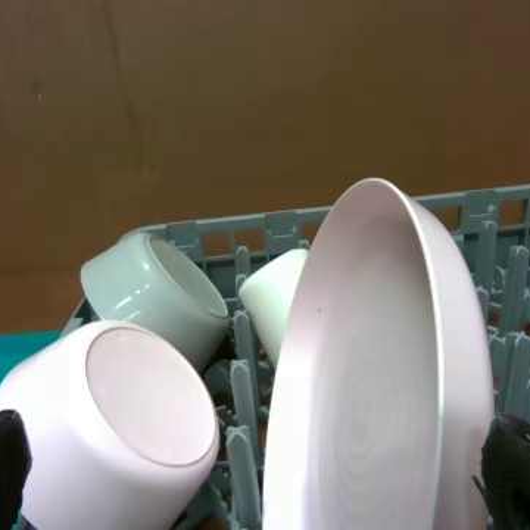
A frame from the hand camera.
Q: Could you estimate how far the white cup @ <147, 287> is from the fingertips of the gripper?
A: 0.219 m in a straight line.
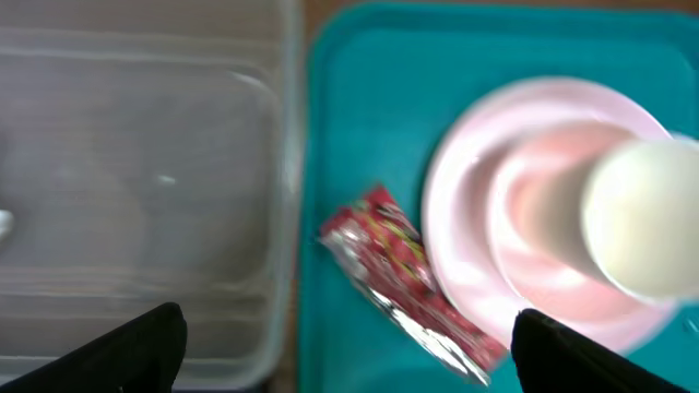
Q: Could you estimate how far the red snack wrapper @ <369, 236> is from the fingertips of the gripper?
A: 0.135 m in a straight line.
